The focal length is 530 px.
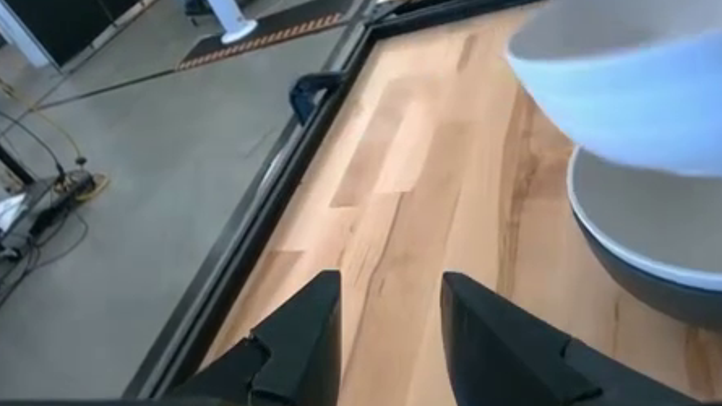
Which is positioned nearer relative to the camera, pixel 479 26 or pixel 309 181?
pixel 309 181

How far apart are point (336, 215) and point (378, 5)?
0.49 metres

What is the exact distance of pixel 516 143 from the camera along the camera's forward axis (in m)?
0.48

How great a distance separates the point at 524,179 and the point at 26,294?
9.722 ft

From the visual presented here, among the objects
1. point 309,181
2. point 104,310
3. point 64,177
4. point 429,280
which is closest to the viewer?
point 429,280

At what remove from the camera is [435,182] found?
488mm

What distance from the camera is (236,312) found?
46.8cm

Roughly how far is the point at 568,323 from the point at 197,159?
2947 mm

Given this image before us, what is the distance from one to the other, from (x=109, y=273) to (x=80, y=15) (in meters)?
4.07

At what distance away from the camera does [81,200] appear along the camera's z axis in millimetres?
3261

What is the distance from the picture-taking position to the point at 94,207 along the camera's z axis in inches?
122.47

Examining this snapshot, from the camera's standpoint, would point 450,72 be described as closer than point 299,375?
No

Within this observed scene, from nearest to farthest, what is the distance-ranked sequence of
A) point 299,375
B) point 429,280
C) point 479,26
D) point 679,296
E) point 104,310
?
1. point 299,375
2. point 679,296
3. point 429,280
4. point 479,26
5. point 104,310

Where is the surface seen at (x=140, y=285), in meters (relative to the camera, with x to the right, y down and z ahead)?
(-1.011, 0.375, 2.366)

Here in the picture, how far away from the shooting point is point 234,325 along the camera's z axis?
456mm

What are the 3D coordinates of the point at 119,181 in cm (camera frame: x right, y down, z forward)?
(-152.0, -13.7, 324.2)

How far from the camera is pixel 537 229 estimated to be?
403 millimetres

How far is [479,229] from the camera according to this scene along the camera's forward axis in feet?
1.40

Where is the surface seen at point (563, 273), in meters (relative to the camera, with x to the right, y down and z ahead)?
(0.140, 0.049, 0.368)

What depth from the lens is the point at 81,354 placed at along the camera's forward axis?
2.14 m

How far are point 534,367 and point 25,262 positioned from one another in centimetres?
352.1

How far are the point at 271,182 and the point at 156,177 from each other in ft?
9.04

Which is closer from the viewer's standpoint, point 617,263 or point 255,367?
point 255,367
